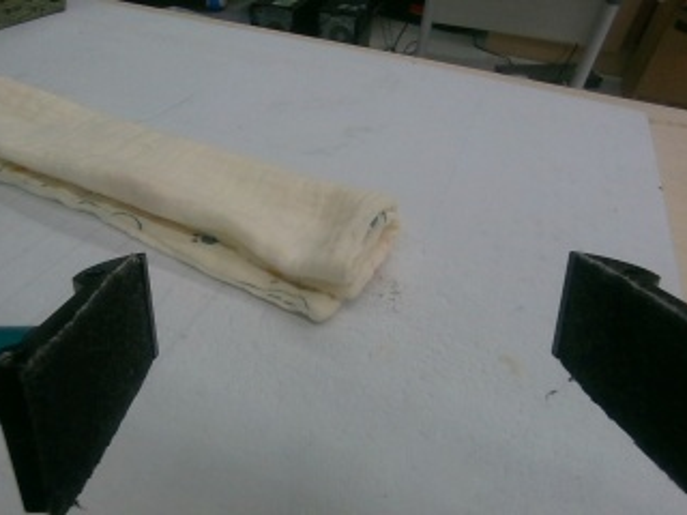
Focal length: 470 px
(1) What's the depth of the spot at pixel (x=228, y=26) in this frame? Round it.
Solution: 0.48 metres.
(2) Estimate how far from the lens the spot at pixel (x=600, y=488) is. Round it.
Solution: 0.16 metres.
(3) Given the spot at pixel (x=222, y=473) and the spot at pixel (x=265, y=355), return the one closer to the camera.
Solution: The spot at pixel (x=222, y=473).
